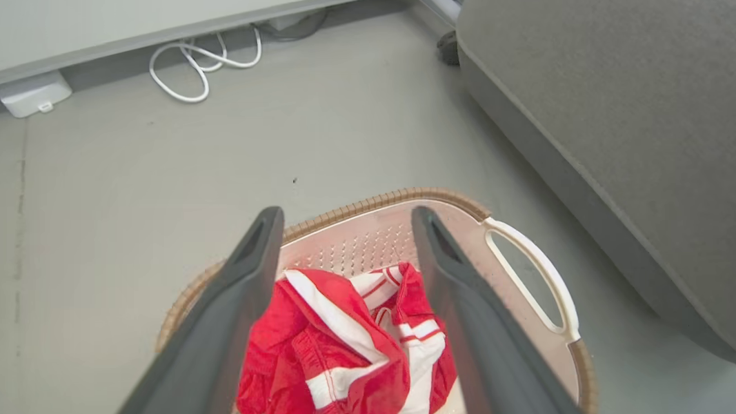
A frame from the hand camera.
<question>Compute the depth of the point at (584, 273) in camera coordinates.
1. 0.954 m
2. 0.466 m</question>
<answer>2. 0.466 m</answer>
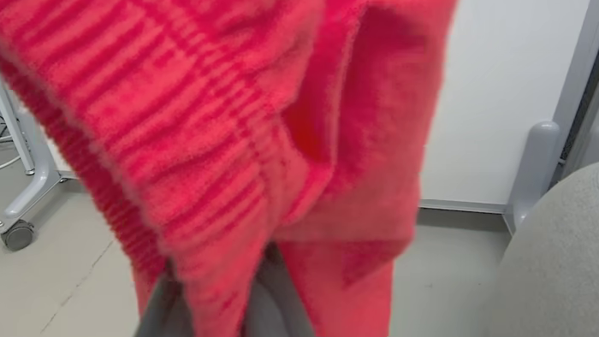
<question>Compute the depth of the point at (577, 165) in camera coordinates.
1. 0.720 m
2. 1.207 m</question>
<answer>1. 0.720 m</answer>
